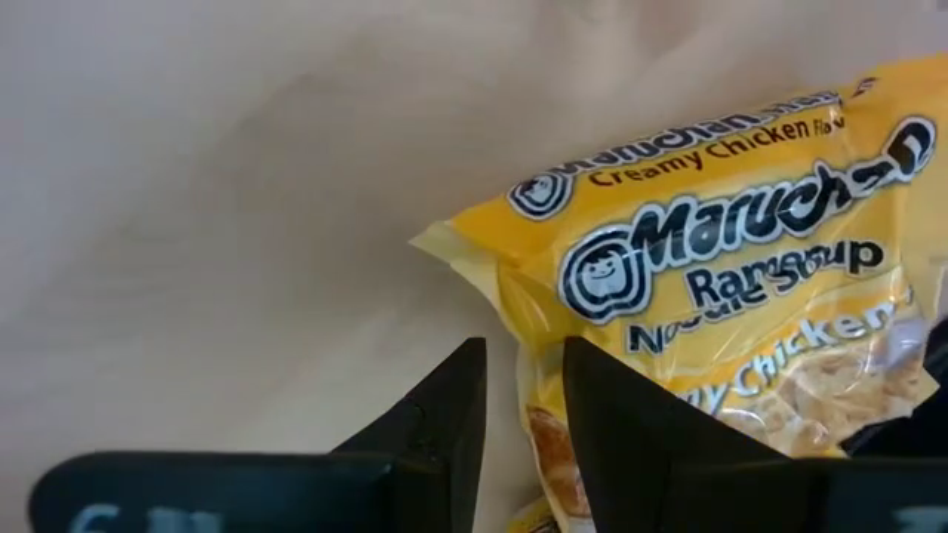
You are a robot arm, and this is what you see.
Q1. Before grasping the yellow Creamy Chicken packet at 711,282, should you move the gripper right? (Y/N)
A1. Y

